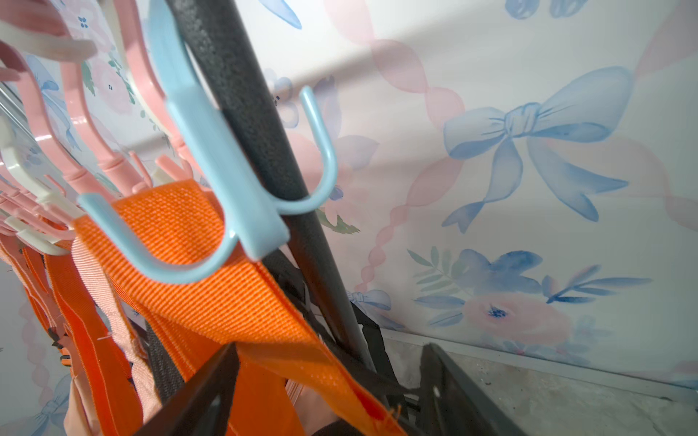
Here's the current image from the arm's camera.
Query: what is distance of the orange strap at (x=231, y=307) to the camera
Measure in metres. Digits only.
Result: 0.084
Query: left/right distance from the fingertips to the orange strap at (x=231, y=307)
Measure in metres. Digits only. Count right as positive.
Result: -0.036
